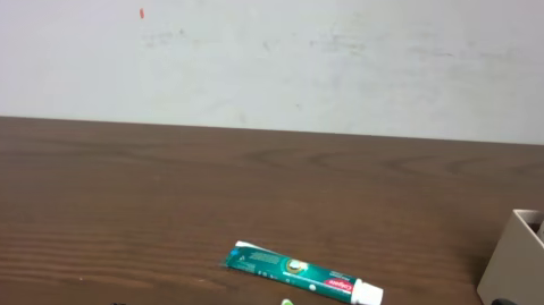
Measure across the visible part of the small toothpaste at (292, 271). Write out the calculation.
Physical size: about 14.0 cm
Edges: (230, 252), (380, 298)
Size in pixels = sqrt((380 - 230)^2 + (298 - 252)^2) = 157 px
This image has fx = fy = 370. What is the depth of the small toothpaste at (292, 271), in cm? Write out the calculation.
Depth = focal length * physical size / size in pixels = 370 * 14.0 / 157 = 33.0 cm
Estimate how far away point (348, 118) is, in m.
0.615
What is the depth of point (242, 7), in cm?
52.1
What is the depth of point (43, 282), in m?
0.310
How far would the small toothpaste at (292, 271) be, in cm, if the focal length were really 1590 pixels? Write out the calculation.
Depth = focal length * physical size / size in pixels = 1590 * 14.0 / 157 = 141.8 cm
